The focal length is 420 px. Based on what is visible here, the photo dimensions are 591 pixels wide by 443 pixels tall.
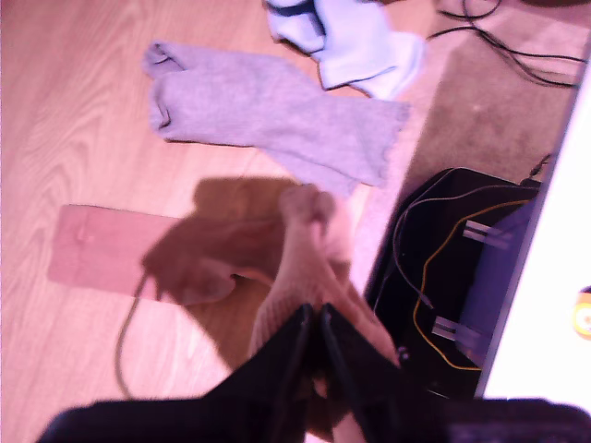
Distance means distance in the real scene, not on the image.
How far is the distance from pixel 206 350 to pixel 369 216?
0.19 m

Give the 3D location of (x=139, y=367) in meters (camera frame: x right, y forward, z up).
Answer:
(-0.145, 0.375, -0.126)

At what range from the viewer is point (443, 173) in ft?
3.49

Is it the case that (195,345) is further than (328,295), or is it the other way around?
(195,345)

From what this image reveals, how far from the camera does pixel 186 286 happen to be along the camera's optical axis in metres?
0.37

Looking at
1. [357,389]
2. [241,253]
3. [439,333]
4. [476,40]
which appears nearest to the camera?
[357,389]

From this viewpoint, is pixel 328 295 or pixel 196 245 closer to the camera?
pixel 328 295

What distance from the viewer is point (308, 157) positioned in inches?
15.11

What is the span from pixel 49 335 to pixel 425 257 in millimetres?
756

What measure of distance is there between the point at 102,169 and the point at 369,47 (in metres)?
0.27

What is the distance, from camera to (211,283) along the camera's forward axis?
0.37 m

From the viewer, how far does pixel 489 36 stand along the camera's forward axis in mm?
1184

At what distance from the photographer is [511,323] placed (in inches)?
14.03

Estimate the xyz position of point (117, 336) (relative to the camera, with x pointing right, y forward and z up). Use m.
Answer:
(-0.166, 0.379, -0.099)

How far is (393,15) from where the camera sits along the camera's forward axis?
1.319ft

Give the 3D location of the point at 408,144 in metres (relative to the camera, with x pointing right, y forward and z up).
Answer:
(0.100, 0.392, 0.077)

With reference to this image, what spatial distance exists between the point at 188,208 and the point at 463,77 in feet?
3.41

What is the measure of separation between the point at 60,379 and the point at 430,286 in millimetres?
741

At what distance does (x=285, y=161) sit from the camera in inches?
15.19

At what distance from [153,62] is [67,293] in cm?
22.6

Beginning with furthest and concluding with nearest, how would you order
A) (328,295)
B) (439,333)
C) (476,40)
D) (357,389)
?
(476,40) > (439,333) > (328,295) > (357,389)

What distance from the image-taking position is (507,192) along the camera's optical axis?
0.95 m

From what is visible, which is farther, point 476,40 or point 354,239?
point 476,40
